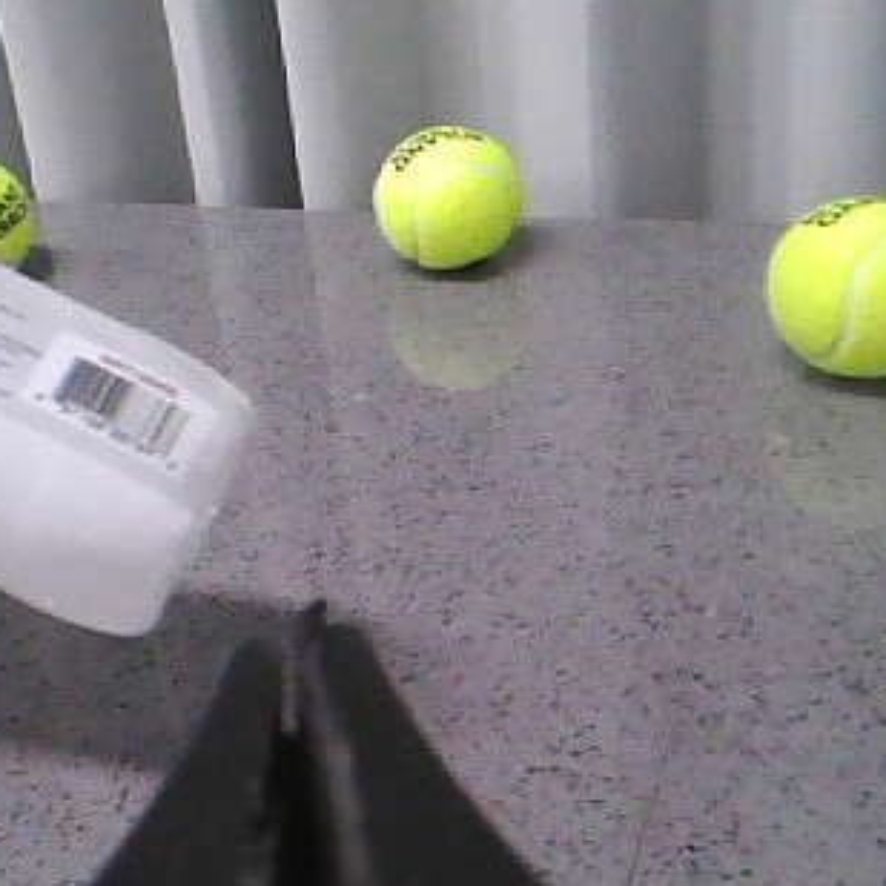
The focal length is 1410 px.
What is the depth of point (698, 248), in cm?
65.3
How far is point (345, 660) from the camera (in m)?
0.11
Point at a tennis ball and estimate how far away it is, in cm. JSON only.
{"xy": [870, 285], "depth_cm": 48.9}
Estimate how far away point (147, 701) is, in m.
0.42
